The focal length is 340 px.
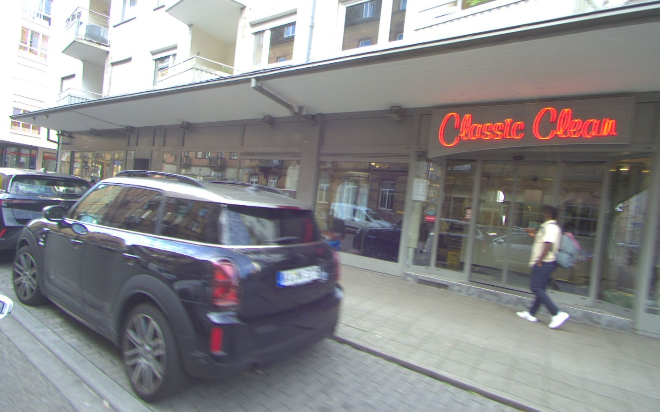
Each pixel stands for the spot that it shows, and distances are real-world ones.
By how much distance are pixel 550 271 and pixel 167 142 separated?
11.7 metres

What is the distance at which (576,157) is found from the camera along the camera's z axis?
5.71m

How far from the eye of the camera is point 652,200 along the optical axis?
4840 millimetres

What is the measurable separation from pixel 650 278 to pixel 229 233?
587 centimetres

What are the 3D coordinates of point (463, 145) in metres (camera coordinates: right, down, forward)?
(2.42, -1.25, 6.24)

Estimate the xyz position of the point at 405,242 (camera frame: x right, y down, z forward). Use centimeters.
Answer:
(151, 54, 688)

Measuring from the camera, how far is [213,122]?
34.3 feet

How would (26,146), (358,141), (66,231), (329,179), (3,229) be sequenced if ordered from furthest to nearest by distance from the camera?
1. (26,146)
2. (329,179)
3. (358,141)
4. (3,229)
5. (66,231)

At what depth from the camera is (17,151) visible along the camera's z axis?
105 feet

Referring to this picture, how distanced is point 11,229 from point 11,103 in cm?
2879

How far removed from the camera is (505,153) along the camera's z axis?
627 centimetres

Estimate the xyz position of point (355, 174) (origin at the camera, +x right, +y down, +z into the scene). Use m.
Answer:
(0.56, -0.93, 8.02)

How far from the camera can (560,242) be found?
4.77 meters

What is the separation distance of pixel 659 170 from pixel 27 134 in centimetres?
3576

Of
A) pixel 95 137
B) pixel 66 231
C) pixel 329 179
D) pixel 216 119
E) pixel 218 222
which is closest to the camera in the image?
pixel 218 222

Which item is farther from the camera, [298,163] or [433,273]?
[298,163]

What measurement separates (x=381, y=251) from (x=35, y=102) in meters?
32.0

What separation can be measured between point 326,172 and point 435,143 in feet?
9.29

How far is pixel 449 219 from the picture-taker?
16548mm

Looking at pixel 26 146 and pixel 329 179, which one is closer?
pixel 329 179

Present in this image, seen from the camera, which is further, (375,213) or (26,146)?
(26,146)

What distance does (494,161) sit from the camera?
6.55 meters

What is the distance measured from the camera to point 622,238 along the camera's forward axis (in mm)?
5863
